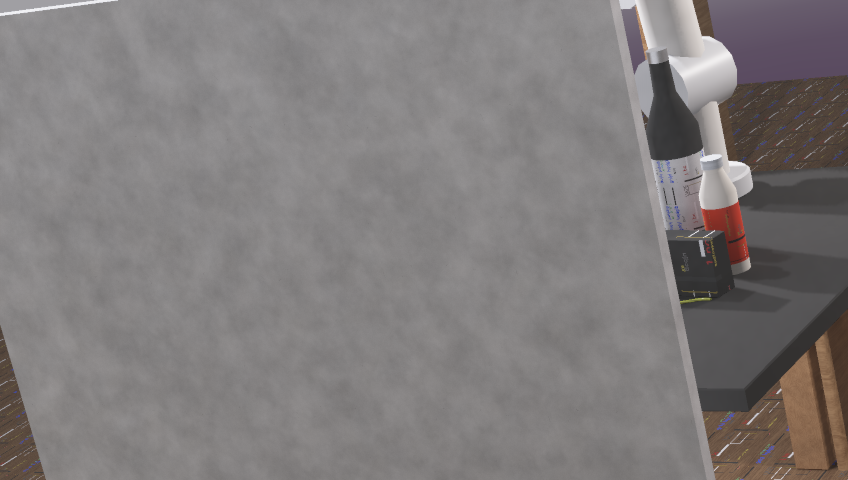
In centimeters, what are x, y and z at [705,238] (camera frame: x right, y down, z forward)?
(37.4, -0.2, 278.4)

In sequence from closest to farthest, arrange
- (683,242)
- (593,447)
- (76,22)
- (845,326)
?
(593,447)
(76,22)
(683,242)
(845,326)

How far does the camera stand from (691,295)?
9.259 ft

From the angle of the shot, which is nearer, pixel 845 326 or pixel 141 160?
pixel 141 160

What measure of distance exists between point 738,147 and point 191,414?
446.8 cm

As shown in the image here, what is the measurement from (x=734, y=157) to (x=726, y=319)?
3.988 meters

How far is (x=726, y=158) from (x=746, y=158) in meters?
3.635

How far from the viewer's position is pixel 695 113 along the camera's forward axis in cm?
318.2

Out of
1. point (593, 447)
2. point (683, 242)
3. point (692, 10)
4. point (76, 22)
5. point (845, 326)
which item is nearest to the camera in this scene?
point (593, 447)

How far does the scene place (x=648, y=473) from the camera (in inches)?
94.07

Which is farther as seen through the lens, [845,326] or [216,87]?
[845,326]

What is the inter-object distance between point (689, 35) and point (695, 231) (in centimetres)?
45.3

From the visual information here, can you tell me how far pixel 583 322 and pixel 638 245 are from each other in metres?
0.126

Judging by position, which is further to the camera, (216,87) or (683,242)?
(683,242)

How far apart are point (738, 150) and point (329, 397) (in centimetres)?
450.6

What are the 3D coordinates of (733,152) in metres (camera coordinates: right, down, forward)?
(0.978, -0.276, 6.629)

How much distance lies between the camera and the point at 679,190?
9.666 ft

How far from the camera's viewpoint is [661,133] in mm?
2929

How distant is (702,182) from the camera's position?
285.6cm

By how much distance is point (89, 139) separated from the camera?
8.741ft

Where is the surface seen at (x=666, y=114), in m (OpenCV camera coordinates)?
(0.338, -0.175, 2.928)

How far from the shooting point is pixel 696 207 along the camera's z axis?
9.689 ft

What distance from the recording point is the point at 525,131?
91.14 inches
